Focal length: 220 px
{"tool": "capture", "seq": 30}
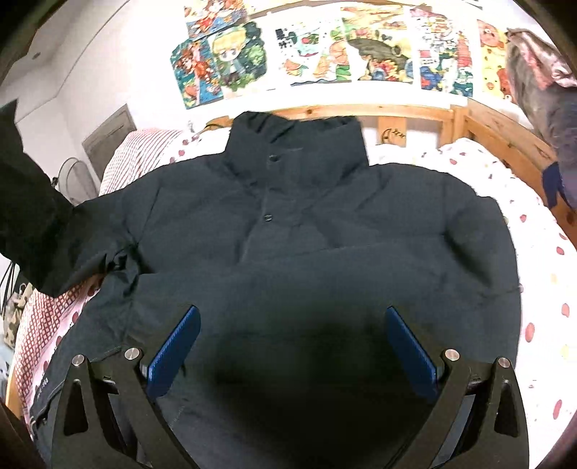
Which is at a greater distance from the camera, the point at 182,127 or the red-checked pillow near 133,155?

Seen from the camera, of the point at 182,127 and the red-checked pillow near 133,155 the further one is the point at 182,127.

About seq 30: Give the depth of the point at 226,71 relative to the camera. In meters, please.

From where the picture was taken, the point at 226,71 is about 0.724 meters away.

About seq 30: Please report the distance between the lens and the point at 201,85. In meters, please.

From where the picture was taken, the point at 201,85 is about 0.785 meters away.

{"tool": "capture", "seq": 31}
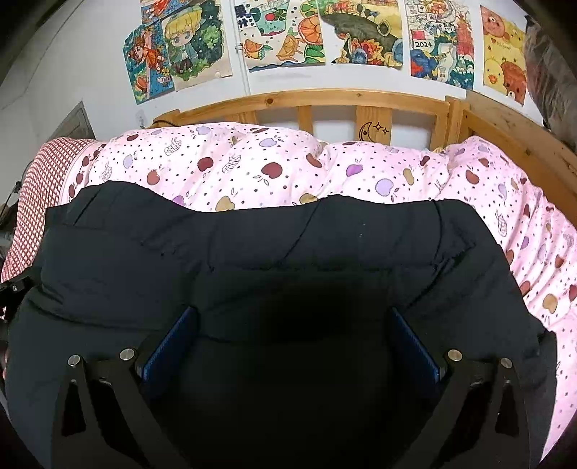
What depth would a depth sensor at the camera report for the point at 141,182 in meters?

Along the camera's viewing axis, the point at 141,182 is 0.196 meters out.

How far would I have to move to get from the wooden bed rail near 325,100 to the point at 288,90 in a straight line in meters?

In the real scene, the wooden bed rail near 325,100 and the point at 288,90 are separated by 0.121 meters, point to point.

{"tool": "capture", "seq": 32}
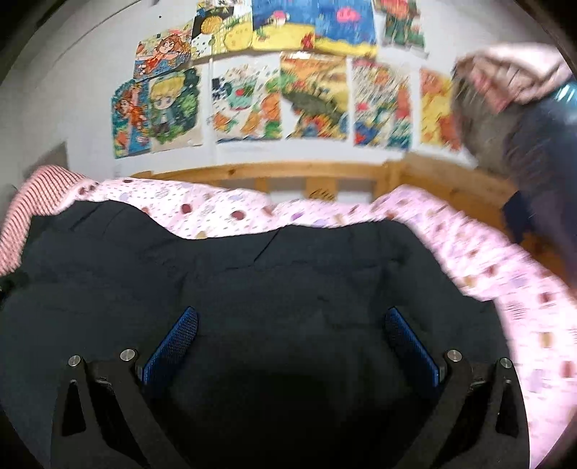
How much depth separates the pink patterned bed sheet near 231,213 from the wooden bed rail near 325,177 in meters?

Along the optical axis, the wooden bed rail near 325,177 lies beyond the pink patterned bed sheet near 231,213 by 0.482 meters.

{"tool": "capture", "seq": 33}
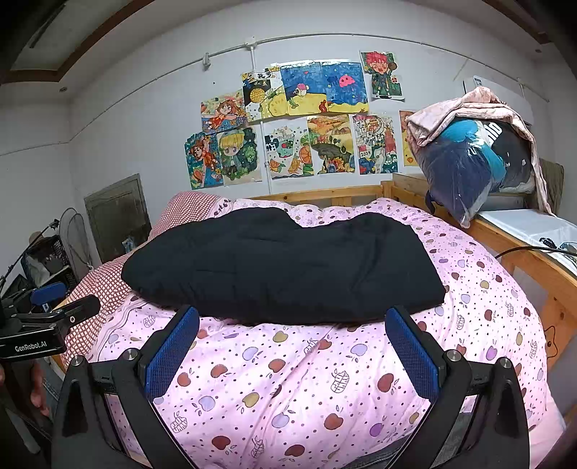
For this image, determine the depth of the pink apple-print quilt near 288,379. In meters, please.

The camera depth at the pink apple-print quilt near 288,379 is 0.191 meters.

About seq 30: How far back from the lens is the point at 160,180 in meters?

The point at 160,180 sits 0.290 meters from the camera.

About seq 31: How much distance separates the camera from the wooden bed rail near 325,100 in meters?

Looking through the camera, the wooden bed rail near 325,100 is about 0.563 meters away.

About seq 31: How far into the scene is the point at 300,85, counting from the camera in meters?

The point at 300,85 is at a depth of 0.575 meters.

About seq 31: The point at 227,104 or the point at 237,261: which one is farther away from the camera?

Comparing the point at 237,261 and the point at 227,104, the more distant object is the point at 227,104.

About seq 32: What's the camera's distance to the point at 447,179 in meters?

The camera's distance to the point at 447,179 comes out to 0.474 meters.

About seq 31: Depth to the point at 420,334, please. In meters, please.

The depth of the point at 420,334 is 0.077 meters.

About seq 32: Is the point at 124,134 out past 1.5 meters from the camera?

No

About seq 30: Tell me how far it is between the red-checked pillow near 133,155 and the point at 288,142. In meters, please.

Between the red-checked pillow near 133,155 and the point at 288,142, the distance is 0.329 meters.

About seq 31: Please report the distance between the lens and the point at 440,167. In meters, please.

The point at 440,167 is at a depth of 0.183 meters.

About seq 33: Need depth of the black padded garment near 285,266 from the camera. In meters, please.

The camera depth at the black padded garment near 285,266 is 0.289 meters.

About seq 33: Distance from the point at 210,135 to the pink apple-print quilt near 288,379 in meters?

The point at 210,135 lies at a distance from the pink apple-print quilt near 288,379 of about 1.380 meters.

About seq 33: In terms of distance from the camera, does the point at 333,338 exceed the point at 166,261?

No

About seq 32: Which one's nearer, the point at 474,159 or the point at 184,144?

Of the point at 474,159 and the point at 184,144, the lower depth value goes to the point at 474,159.

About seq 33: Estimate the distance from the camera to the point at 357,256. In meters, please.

Seen from the camera, the point at 357,256 lies at a depth of 0.307 meters.

